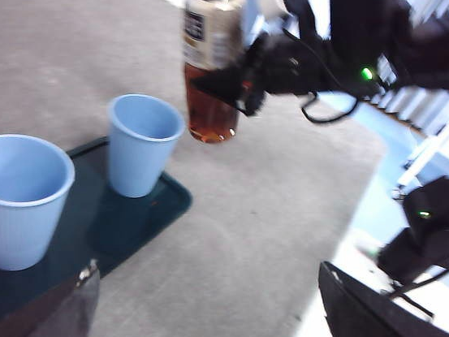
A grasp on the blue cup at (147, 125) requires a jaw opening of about 76 millimetres.
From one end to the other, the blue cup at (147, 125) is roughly 128 millimetres.
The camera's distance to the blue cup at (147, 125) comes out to 479 millimetres.
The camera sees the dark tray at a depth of 435 millimetres.
